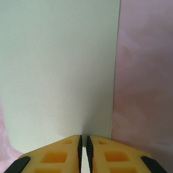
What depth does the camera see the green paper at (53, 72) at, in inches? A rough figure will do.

Its depth is about 4 inches.

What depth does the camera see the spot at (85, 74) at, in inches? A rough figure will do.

Its depth is about 3 inches.

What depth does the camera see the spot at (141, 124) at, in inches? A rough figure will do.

Its depth is about 3 inches.

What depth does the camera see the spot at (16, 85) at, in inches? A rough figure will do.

Its depth is about 4 inches.

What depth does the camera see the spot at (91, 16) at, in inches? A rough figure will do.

Its depth is about 3 inches.

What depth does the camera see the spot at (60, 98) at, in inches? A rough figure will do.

Its depth is about 4 inches.

